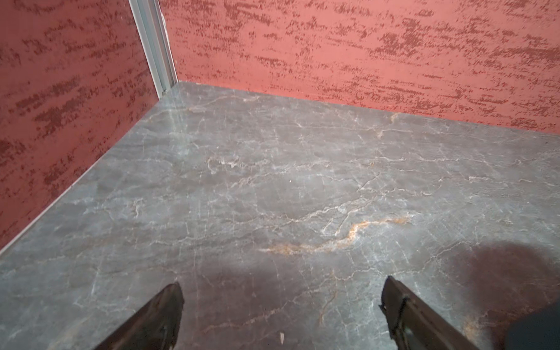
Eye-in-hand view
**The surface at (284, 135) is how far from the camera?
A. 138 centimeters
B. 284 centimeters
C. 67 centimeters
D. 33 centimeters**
D

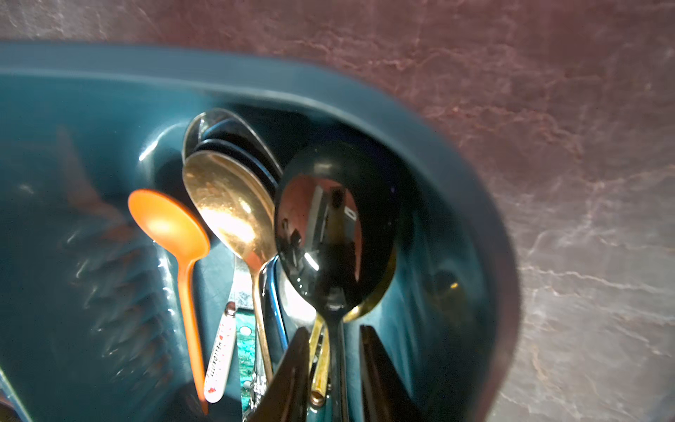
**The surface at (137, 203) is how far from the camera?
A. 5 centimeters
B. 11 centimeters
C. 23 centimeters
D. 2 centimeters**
B

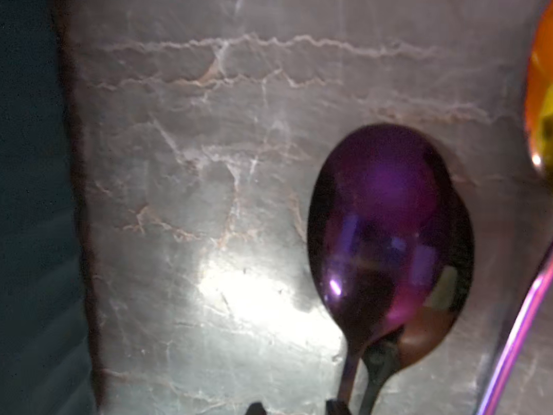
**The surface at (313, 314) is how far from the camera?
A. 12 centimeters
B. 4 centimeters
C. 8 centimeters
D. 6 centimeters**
A

